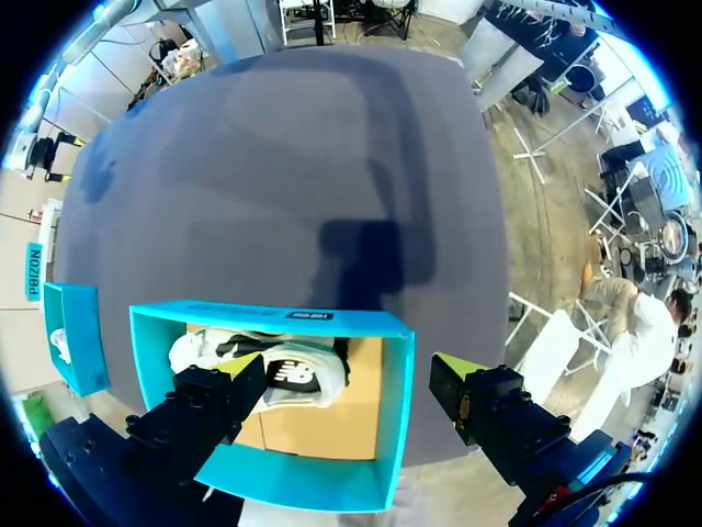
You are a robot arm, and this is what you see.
Measure the straight-line distance from pixel (203,223) to pixel (258,300).
a: 8 cm b: 18 cm
Answer: b
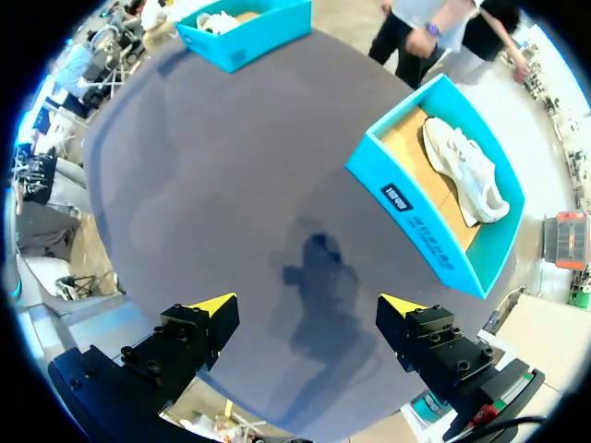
Measure the straight-line distance from pixel (414,90) to pixel (332,243).
a: 77 cm b: 48 cm c: 30 cm
Answer: b
